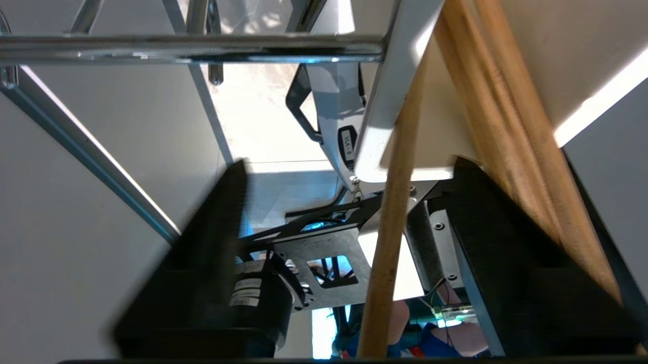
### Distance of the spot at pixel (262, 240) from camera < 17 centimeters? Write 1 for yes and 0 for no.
0

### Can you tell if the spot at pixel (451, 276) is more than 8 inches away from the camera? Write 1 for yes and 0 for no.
1

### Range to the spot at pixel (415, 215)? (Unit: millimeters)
347 millimeters

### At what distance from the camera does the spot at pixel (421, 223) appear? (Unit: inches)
13.7 inches

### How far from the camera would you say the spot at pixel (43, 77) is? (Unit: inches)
13.0 inches

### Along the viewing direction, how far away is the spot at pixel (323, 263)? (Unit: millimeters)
410 millimeters

